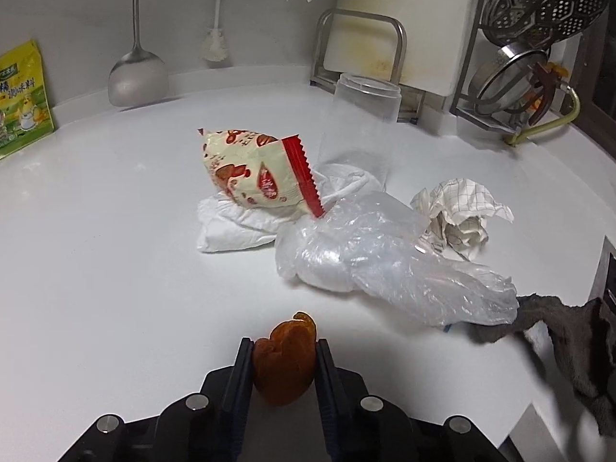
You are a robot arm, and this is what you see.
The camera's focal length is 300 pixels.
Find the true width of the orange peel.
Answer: 0.024 metres
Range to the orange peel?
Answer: 0.101 metres
